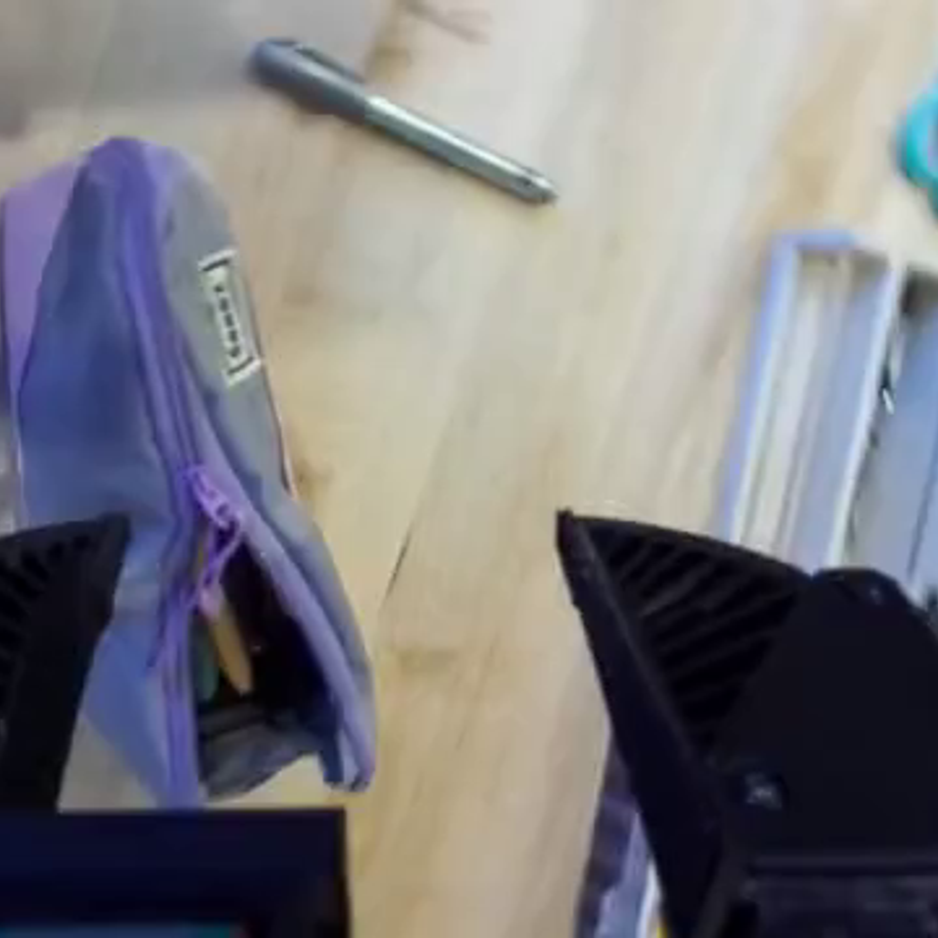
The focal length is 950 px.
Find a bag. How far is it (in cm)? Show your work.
Location: (227, 689)
Endpoints: (61, 167), (257, 786)
Apparent size = √((257 − 61)² + (786 − 167)²) = 649 px
Physical size ≈ 21.8 cm
Distance = focal length × physical size / apparent size = 950 × 21.8 / 649 = 31.9 cm
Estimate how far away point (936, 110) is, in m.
0.52
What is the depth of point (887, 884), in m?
0.10
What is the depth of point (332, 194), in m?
0.37
